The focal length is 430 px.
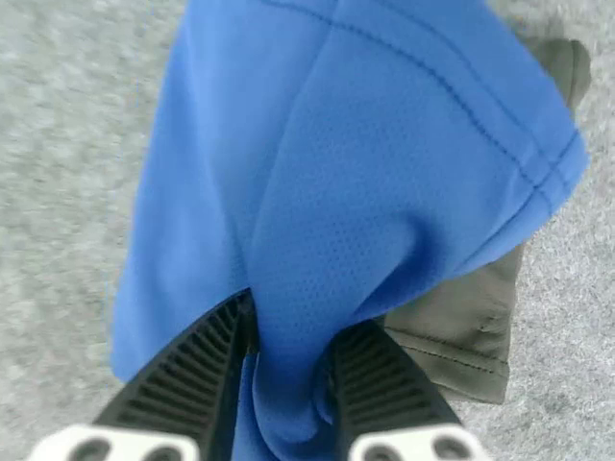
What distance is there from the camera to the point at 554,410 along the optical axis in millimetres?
232

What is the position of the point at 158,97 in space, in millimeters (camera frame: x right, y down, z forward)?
(-71, -59, 193)

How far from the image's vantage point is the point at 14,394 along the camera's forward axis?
21.5 centimetres

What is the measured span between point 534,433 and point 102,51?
285mm

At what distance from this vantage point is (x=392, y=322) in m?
0.19

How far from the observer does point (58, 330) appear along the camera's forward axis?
0.21 m

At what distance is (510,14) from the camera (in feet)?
0.64

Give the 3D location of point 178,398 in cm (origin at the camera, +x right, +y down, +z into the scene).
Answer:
(-2.8, 3.4, 8.8)

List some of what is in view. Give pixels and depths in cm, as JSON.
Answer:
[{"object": "olive shirt", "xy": [461, 336], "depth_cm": 19.3}]

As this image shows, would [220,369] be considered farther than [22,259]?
No

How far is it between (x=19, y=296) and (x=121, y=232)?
0.06 metres

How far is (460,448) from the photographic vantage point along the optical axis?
0.245ft

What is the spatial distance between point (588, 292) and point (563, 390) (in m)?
0.06

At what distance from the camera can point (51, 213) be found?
0.20m

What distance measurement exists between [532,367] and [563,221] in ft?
0.25

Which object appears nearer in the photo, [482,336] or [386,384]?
[386,384]

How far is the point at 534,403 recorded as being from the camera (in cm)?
23.0

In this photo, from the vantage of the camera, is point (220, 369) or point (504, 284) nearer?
point (220, 369)
